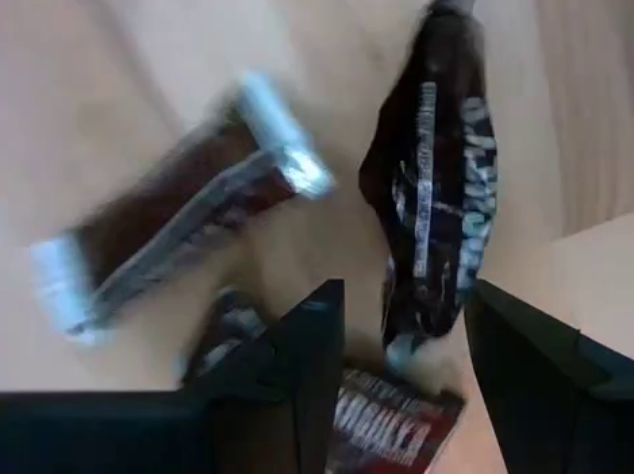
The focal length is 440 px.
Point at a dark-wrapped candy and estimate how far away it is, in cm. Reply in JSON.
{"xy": [437, 191], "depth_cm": 9.7}
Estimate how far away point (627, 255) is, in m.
0.119
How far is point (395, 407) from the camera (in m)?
0.117
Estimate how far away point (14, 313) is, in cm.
12.0
